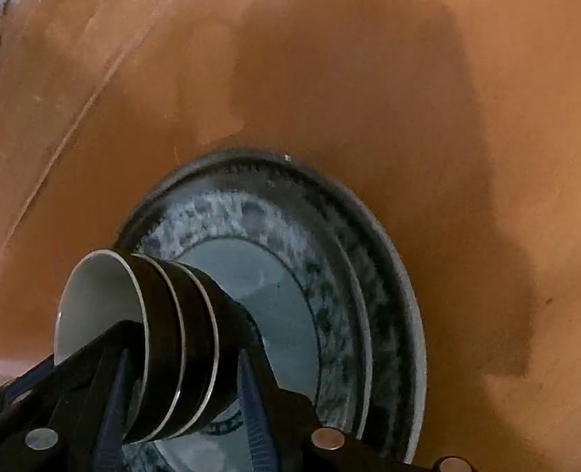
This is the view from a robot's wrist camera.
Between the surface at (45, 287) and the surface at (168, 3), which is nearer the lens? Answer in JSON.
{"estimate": "surface at (168, 3)"}
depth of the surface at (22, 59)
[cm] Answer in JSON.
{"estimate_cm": 25.6}
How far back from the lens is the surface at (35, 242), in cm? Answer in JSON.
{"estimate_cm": 34.6}
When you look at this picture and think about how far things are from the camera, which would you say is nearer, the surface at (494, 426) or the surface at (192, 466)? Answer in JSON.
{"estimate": "surface at (494, 426)"}
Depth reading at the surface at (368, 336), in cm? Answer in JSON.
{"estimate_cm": 12.0}
